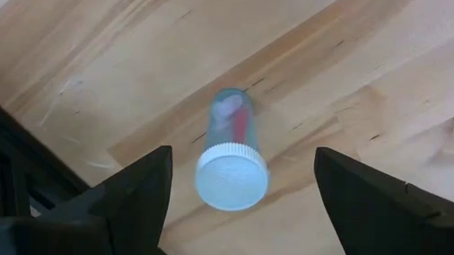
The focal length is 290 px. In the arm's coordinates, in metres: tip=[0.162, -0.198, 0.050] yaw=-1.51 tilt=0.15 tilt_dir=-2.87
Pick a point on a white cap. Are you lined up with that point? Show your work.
White cap: pixel (231, 180)
Going straight down, the gripper lands at: (245, 158)
Error right in the image ≈ -0.006 m
Error up in the image ≈ -0.001 m
Image right, in the arm's axes = (cos(yaw), sin(yaw)) = (cos(-1.51), sin(-1.51)) = (0.061, -0.998)
Image up, in the arm's axes = (-sin(yaw), cos(yaw)) = (0.998, 0.061)
Move = error right × image right + error up × image up = -0.006 × (0.061, -0.998) + (-0.001) × (0.998, 0.061) = (-0.001, 0.006) m
Target = tip + move = (0.162, -0.198) + (-0.001, 0.006) = (0.161, -0.192) m
Distance to move = √((-0.001)² + 0.006²) = 0.006 m
Lined up (within 0.02 m)? 0.006 < 0.02, so yes
